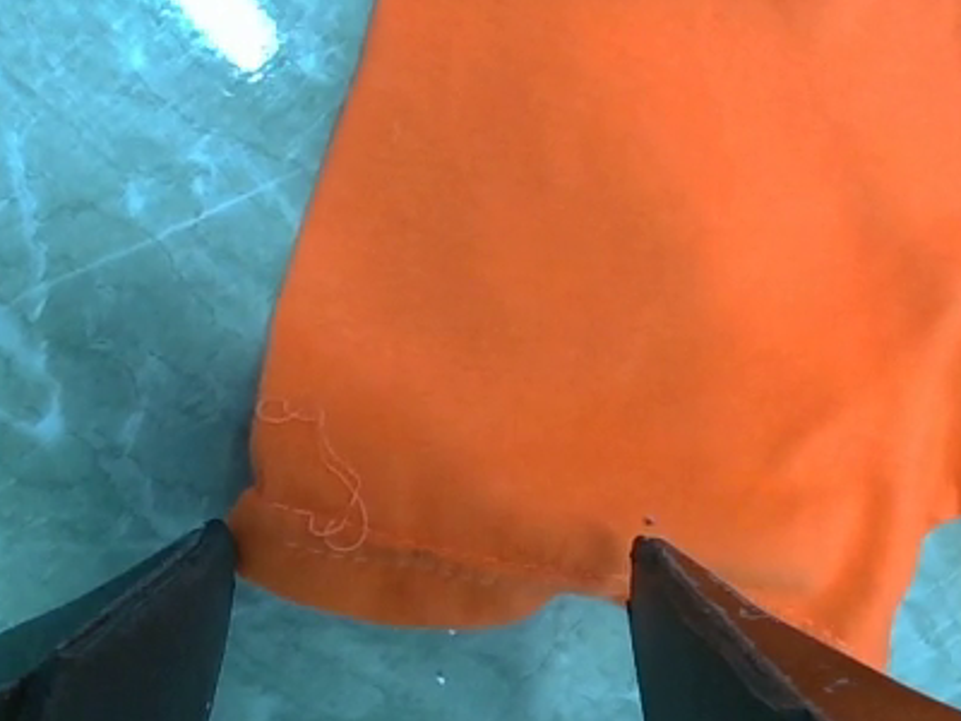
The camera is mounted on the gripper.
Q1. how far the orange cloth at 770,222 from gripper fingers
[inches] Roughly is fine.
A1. 3

